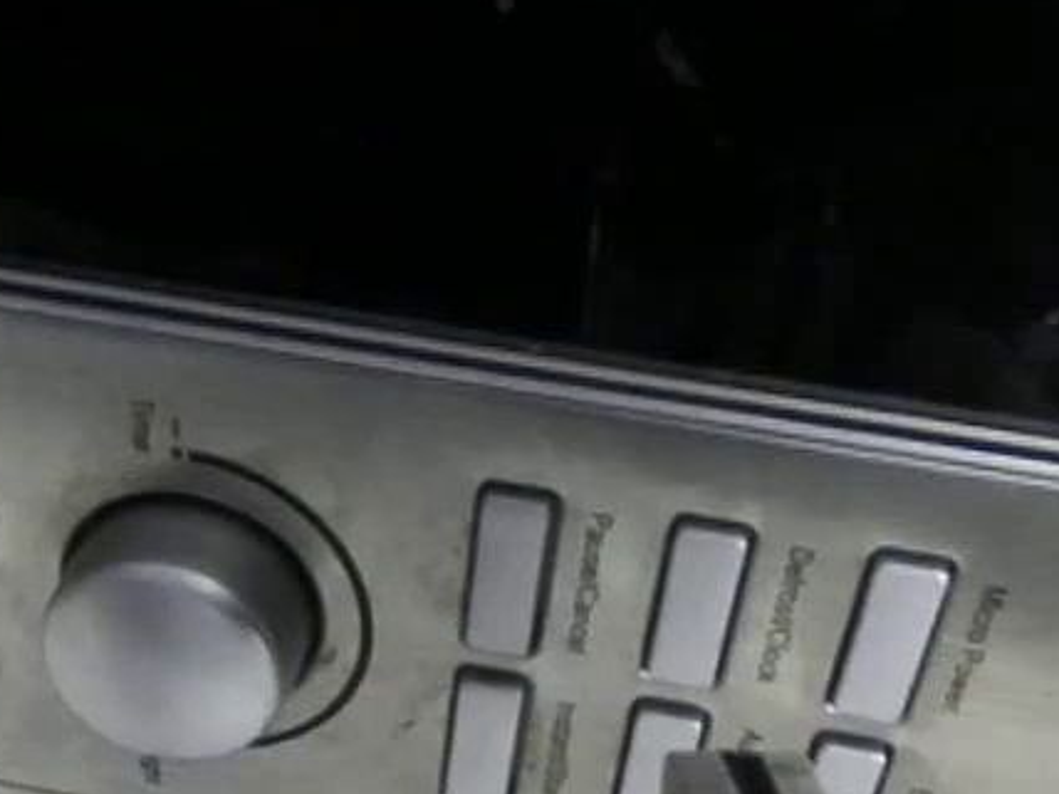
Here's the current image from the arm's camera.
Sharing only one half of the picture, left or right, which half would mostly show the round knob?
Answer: left
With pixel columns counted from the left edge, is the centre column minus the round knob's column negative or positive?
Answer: positive
